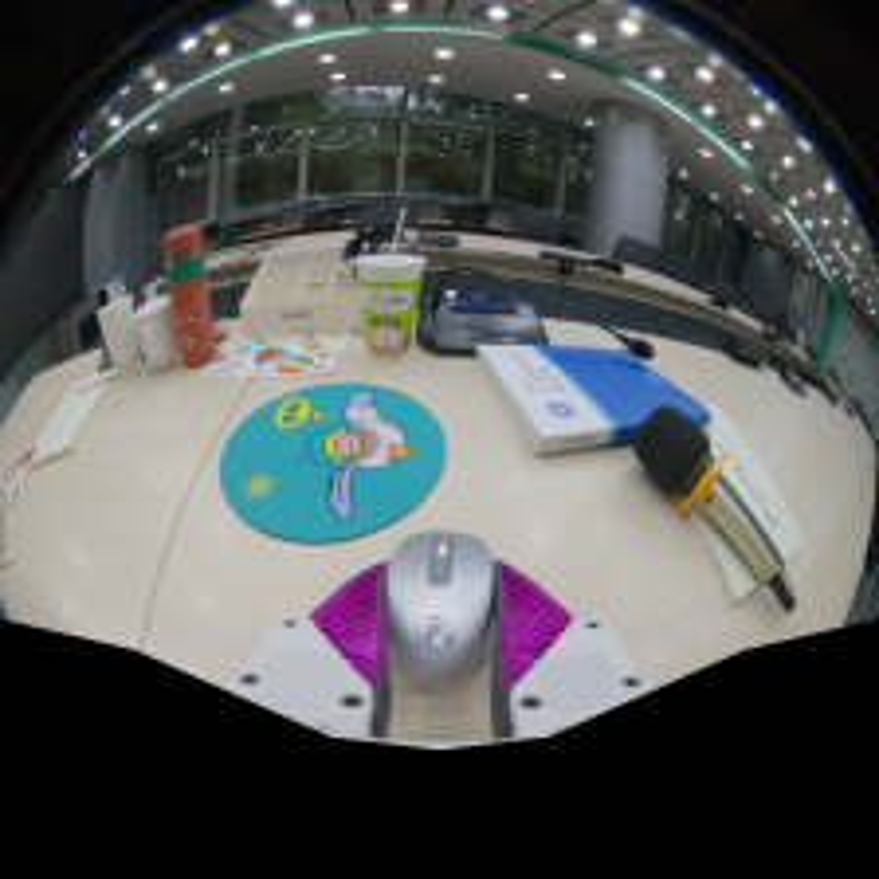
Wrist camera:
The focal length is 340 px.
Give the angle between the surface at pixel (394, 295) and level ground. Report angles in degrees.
89

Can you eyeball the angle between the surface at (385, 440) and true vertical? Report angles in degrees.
89

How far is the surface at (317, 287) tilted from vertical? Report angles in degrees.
59

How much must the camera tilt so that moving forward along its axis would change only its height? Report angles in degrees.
50

